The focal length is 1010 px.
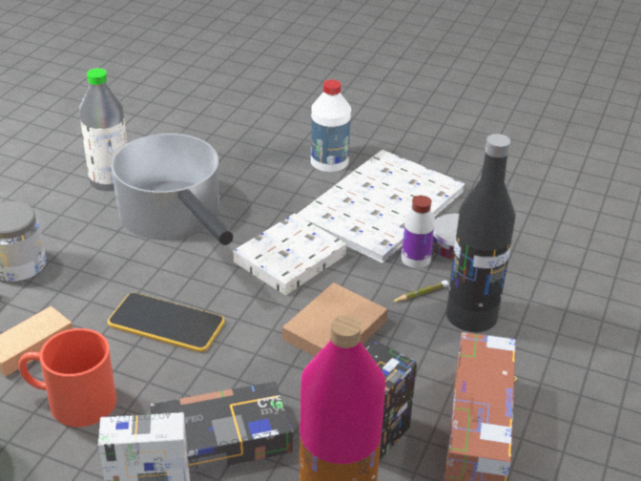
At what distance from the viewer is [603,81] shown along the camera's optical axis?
6.724ft

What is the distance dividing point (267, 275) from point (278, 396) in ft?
0.885

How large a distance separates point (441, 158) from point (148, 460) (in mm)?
916

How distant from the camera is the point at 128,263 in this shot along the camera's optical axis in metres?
1.557

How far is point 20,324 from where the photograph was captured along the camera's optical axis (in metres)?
1.406

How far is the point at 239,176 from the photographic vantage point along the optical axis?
175.3cm

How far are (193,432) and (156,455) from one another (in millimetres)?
164

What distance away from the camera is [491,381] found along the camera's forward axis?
1269mm

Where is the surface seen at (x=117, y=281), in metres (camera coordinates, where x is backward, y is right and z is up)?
(-1.525, -0.306, -0.061)

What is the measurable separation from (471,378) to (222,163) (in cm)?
69.8

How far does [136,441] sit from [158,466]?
0.045 metres

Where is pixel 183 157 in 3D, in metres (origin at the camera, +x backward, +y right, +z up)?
(-1.701, -0.230, 0.139)

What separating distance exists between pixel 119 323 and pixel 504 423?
564 millimetres

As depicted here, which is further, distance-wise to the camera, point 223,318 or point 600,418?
point 223,318

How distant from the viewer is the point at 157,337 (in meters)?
1.419

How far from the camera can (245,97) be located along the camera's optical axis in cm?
196.6

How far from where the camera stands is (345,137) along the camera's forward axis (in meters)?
1.742

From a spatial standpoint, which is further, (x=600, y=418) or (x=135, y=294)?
(x=135, y=294)

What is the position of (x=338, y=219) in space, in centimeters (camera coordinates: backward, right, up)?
(-163.4, 2.8, 3.3)

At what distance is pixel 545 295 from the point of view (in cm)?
152.0
